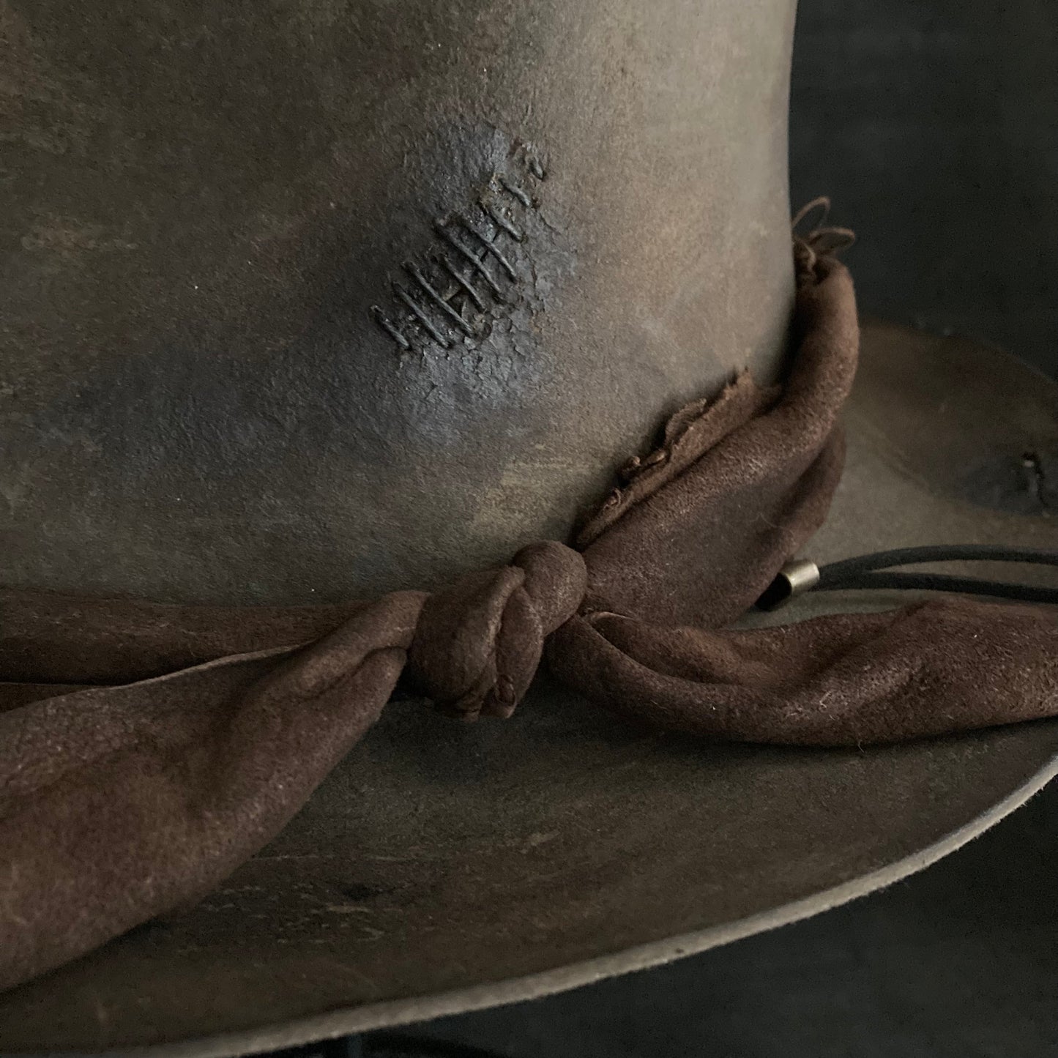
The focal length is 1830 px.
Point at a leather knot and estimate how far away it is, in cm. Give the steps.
Location: (493, 630)
Edge pixels: (425, 696), (575, 553)
Apparent size = sqrt((575 - 425)^2 + (696 - 553)^2) = 207 px
True size: about 3.4 cm
Depth = focal length * true size / apparent size = 1830 * 3.4 / 207 = 30.1 cm
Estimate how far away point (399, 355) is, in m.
0.31
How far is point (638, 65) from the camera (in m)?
0.32
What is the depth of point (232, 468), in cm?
31.1
